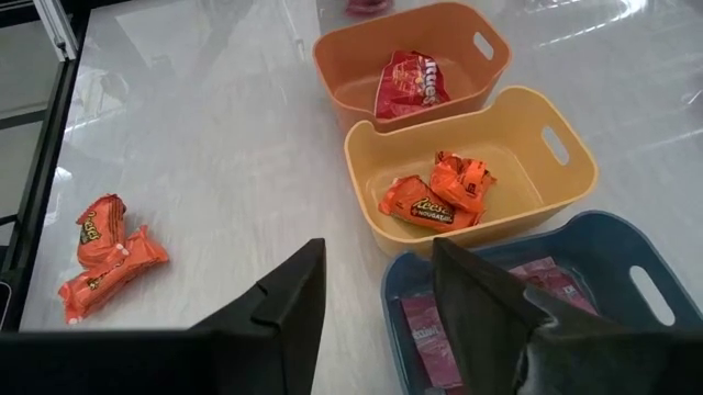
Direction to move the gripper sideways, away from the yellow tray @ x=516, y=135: left.
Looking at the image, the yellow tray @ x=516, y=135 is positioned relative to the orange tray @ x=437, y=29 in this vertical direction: down.
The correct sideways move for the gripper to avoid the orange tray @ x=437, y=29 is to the left.
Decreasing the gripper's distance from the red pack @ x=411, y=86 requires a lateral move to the right.
